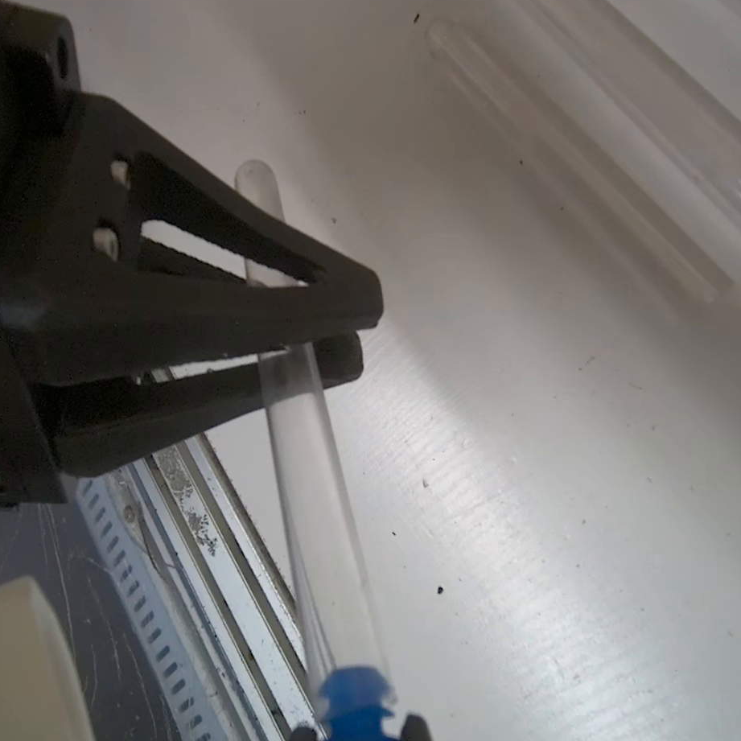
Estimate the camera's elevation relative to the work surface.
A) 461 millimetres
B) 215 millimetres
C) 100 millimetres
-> B
